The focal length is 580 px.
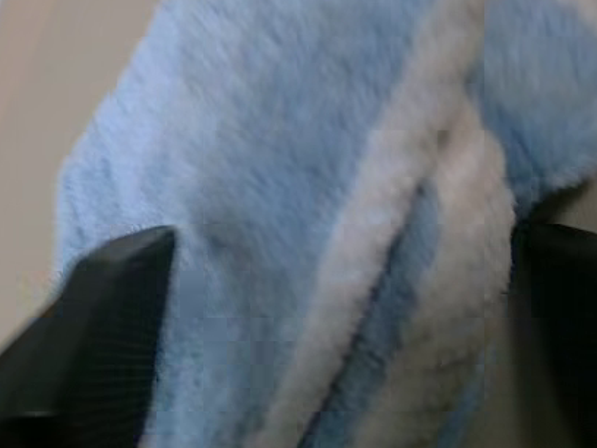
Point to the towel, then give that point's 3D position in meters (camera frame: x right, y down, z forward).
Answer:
[310,141], at (0.002, -0.012, 0.085)

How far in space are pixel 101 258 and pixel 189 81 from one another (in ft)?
0.143

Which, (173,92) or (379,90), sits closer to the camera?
(379,90)

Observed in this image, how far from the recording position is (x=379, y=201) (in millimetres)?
76

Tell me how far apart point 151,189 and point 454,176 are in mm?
67

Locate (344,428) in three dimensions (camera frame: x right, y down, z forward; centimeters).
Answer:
(0.7, 2.9, 8.5)

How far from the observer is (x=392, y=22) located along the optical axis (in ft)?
0.258

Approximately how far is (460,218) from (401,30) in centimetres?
2.7

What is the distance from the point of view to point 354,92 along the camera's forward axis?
0.081 meters

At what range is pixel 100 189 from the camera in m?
0.137

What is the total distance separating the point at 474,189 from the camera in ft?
0.244

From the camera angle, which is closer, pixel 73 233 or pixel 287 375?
pixel 287 375

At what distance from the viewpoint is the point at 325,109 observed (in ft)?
0.275

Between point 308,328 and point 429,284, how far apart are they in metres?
0.018

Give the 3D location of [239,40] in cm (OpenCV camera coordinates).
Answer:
(-1.0, -3.1, 9.7)

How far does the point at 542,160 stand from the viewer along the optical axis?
0.084 m

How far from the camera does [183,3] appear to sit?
0.363 ft
